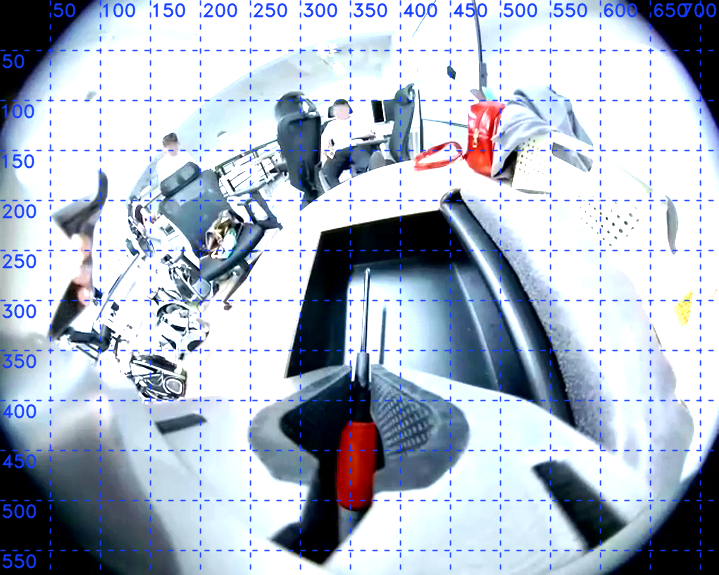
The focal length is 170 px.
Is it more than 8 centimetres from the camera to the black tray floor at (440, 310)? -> Yes.
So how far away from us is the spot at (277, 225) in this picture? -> 100.7 centimetres, roughly.
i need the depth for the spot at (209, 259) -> Roughly 92.1 centimetres from the viewpoint.
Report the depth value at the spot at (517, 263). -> It's roughly 6.9 centimetres from the lens.
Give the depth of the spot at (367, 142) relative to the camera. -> I'd say 109.0 centimetres.
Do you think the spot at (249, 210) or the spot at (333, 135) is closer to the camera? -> The spot at (249, 210) is closest.
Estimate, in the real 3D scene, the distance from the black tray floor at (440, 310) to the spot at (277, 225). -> Looks like 113.4 centimetres.
